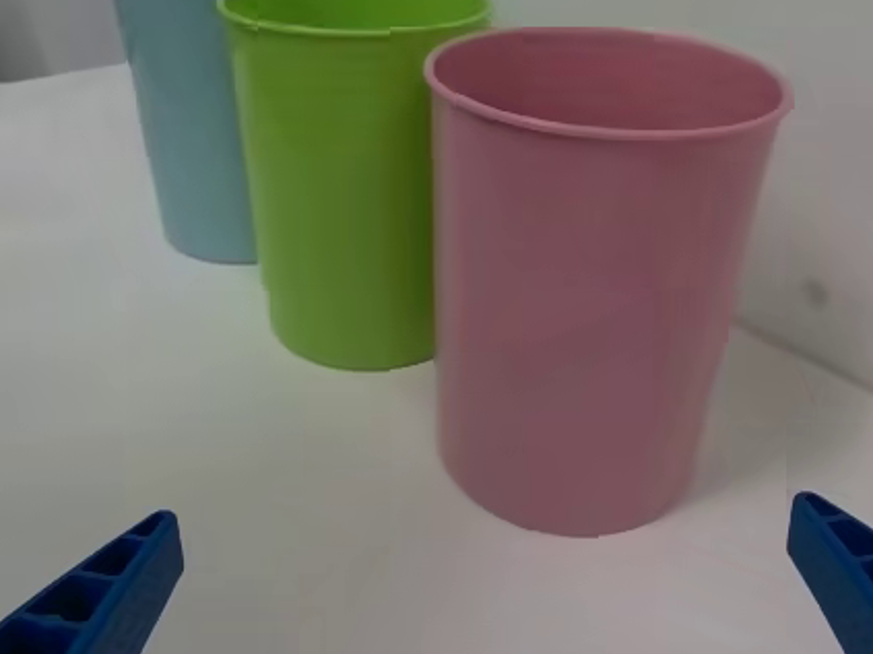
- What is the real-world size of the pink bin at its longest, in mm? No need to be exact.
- That's around 265 mm.
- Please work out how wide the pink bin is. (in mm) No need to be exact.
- Looks like 139 mm.
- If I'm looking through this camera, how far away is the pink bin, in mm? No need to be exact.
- That's 341 mm.
